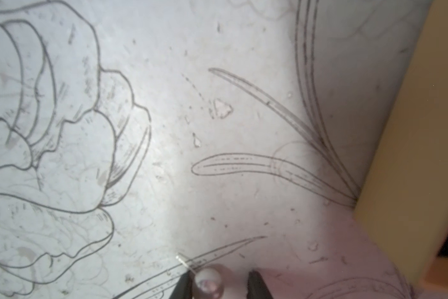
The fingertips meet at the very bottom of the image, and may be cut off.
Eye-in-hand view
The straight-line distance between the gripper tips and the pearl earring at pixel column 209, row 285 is 0.5 centimeters.
